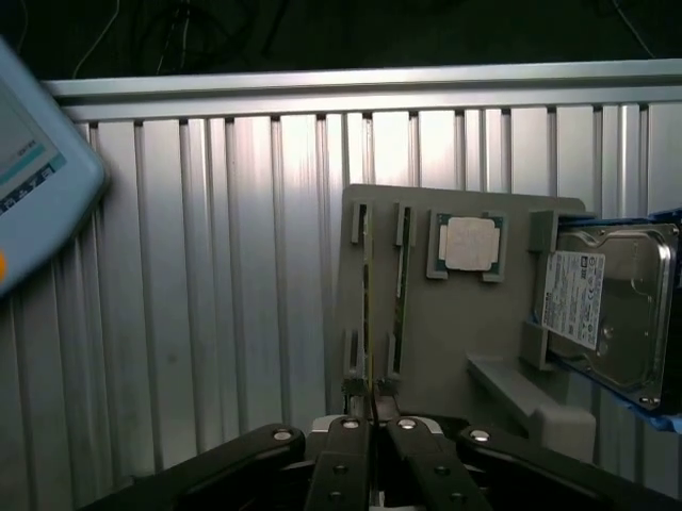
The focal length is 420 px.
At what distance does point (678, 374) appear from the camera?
0.214m

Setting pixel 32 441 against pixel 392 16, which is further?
pixel 392 16

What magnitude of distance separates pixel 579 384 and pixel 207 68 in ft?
3.942

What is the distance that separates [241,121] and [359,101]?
104 mm

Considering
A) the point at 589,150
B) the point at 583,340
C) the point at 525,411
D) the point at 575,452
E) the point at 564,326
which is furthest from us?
the point at 589,150

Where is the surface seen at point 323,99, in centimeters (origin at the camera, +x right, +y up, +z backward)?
(-1.4, 14.0, -36.2)

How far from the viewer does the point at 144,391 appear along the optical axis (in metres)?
0.377

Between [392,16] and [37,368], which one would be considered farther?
[392,16]

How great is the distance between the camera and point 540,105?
0.362 m

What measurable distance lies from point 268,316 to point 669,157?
378 mm

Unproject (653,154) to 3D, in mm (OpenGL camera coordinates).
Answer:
(273, 92, -361)

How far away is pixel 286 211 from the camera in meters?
0.368

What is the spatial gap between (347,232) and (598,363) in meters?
0.203

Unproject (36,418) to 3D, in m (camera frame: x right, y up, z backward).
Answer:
(-0.276, -0.144, -0.378)

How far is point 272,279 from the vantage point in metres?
0.371

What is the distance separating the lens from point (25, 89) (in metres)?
0.330

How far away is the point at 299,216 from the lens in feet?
1.206

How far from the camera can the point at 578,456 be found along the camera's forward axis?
0.229m

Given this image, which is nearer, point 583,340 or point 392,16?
point 583,340

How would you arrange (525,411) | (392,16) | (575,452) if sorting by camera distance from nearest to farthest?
1. (575,452)
2. (525,411)
3. (392,16)

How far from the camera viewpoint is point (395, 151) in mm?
364

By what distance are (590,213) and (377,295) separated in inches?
6.99

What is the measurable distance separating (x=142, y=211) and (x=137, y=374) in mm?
147
